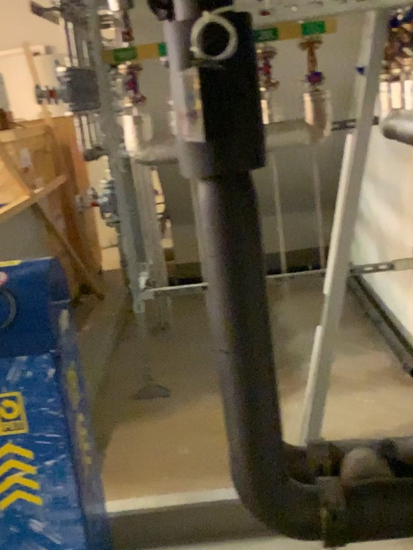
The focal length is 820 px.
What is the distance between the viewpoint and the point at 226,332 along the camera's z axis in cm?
208

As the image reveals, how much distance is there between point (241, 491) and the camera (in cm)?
221

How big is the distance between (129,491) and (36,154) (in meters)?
2.35

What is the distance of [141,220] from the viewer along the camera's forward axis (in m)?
4.12

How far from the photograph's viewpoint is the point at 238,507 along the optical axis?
9.19ft

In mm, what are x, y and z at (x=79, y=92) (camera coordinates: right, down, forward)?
(-610, -870, 3999)

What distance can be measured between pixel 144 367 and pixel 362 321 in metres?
1.30

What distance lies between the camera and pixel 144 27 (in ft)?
11.8

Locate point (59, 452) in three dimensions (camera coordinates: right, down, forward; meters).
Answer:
(-0.43, 0.52, 2.36)

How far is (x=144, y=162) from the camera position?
13.3ft

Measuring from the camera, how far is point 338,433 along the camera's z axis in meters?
3.49

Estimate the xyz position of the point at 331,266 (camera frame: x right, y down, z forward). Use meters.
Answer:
(0.44, -0.03, 2.87)

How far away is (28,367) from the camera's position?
2.32m

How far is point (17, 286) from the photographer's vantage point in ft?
7.66
